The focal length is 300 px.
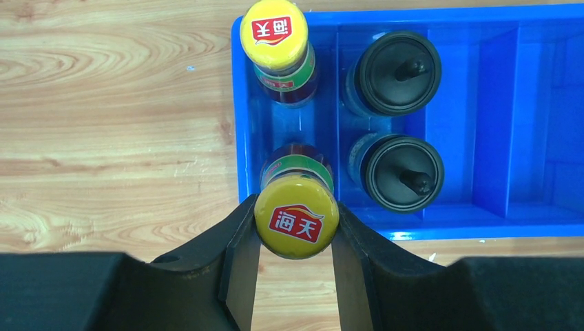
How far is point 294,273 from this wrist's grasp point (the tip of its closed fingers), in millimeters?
243

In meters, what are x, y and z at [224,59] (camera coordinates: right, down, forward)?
(-0.082, -0.121, 0.331)

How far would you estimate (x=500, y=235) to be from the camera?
10.53 inches

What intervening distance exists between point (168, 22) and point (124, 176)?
184 mm

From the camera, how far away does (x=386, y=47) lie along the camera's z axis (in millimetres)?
217

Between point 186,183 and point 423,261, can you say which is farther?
point 186,183

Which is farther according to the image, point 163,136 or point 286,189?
point 163,136

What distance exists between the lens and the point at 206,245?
0.284 ft

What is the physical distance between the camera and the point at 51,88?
337 millimetres

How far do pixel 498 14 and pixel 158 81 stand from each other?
0.337m

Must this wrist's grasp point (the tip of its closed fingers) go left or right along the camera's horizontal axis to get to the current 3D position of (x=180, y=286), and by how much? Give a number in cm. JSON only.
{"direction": "left", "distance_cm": 1.9}

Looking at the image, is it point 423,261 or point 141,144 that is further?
point 141,144

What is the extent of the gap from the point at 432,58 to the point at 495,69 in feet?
0.428

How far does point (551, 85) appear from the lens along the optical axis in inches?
12.80

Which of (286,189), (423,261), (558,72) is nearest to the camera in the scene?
(423,261)

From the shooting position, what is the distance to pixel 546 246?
0.357 m

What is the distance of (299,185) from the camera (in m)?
0.109

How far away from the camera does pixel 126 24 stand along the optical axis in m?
0.326

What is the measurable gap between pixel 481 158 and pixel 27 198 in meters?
0.533

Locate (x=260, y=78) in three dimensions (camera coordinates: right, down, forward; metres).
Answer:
(-0.024, -0.060, 0.199)

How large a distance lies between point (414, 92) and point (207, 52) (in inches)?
8.99

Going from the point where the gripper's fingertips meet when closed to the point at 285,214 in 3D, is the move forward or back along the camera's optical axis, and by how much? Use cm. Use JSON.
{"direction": "back", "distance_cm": 3.9}

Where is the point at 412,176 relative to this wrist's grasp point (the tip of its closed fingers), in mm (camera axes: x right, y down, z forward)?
(79, -13, 53)

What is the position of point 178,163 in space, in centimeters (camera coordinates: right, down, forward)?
(-13.9, -0.6, 34.8)

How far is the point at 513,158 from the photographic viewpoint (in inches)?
13.38

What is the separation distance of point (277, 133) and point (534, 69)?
29.3 cm

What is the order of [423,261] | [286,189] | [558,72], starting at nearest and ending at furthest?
[423,261] < [286,189] < [558,72]
